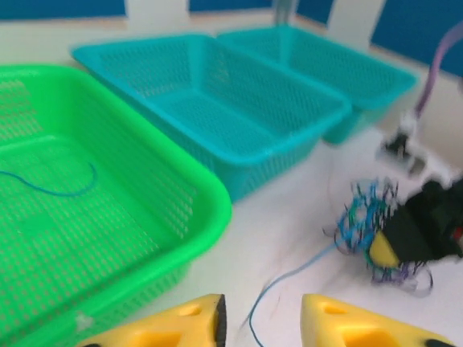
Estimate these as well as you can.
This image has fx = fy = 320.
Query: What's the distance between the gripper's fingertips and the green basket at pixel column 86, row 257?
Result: 28.1 centimetres
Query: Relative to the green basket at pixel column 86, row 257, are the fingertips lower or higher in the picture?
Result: lower
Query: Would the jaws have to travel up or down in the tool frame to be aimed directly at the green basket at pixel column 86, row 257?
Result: down
